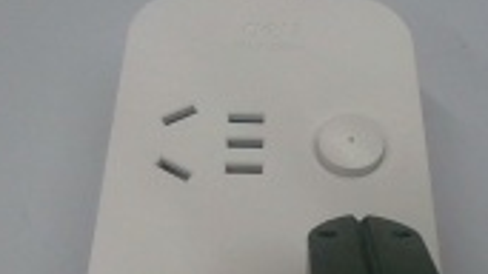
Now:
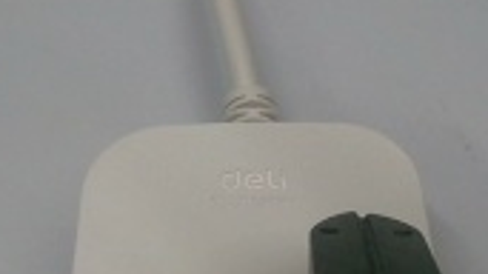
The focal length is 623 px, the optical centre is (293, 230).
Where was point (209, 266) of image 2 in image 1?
[230, 92]
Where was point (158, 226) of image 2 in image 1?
[189, 61]
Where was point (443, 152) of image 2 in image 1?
[442, 50]
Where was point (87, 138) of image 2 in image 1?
[128, 21]
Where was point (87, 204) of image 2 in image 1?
[130, 41]
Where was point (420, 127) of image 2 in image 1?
[423, 29]
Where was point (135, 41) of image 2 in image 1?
out of view
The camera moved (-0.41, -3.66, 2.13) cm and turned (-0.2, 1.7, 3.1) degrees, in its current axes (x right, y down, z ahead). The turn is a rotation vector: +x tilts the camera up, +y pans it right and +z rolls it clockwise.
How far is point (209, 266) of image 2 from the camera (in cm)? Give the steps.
Same point in image 1: (230, 92)
Lens distortion: small
Without the rotation = (230, 92) rotated by (0.2, -1.7, -3.1) degrees = (204, 93)
Disparity in y = 93 - 266 = -173 px
Pixels from centre = 93 - 230 = -137 px
Depth = (focal length × move down - pixels from centre × move ahead) / disparity = (623 × (-3.66) - (-137) × 2.13) / (-173) = (-2280.18 - (-291.81)) / (-173) = -1988.37 / (-173) = 11.5 cm
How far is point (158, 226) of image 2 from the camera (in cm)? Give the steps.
Same point in image 1: (189, 61)
Lens distortion: small
Without the rotation = (189, 61) rotated by (0.2, -1.7, -3.1) degrees = (161, 64)
Disparity in y = 64 - 226 = -162 px
Pixels from centre = 64 - 230 = -166 px
Depth = (focal length × move down - pixels from centre × move ahead) / disparity = (623 × (-3.66) - (-166) × 2.13) / (-162) = (-2280.18 - (-353.58)) / (-162) = -1926.6 / (-162) = 11.9 cm
